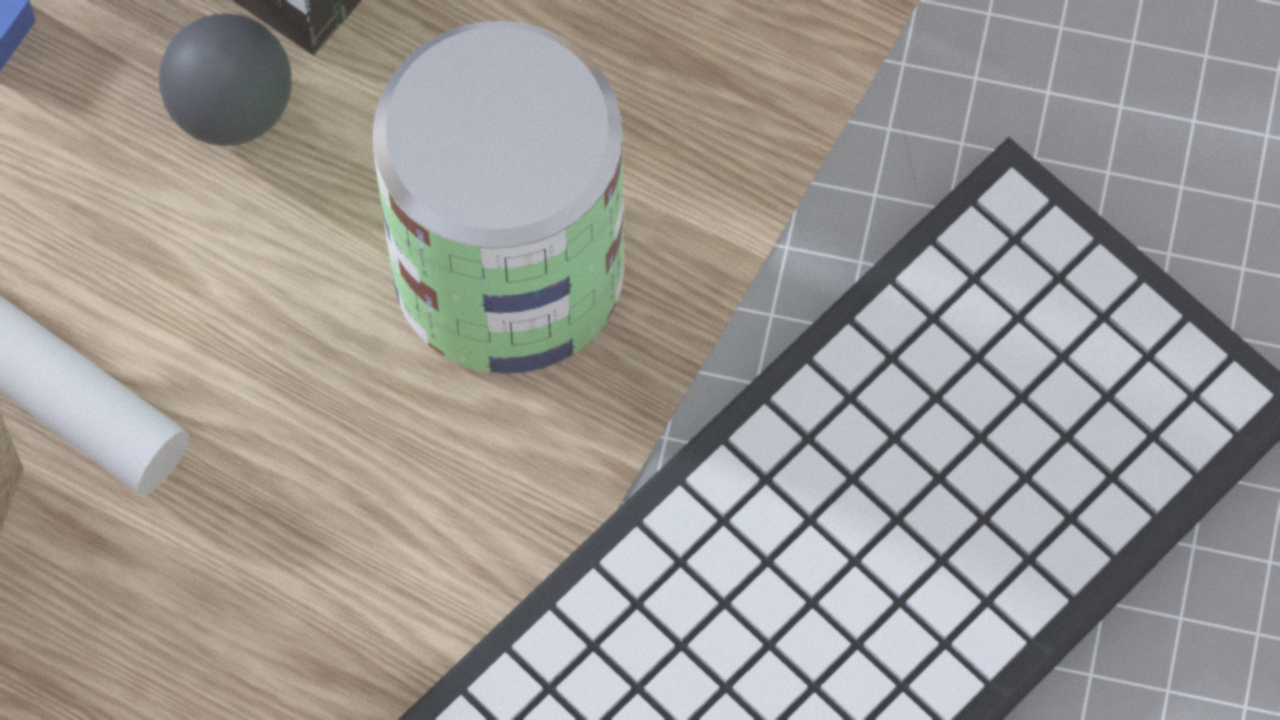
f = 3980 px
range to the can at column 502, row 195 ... 1.17 m.
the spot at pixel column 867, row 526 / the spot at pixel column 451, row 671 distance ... 0.14 m.
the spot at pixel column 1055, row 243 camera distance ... 1.26 m.
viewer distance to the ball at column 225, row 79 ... 1.26 m.
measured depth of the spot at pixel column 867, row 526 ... 1.23 m.
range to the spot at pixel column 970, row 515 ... 1.23 m.
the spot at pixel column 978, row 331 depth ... 1.25 m.
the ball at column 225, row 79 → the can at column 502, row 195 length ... 0.13 m.
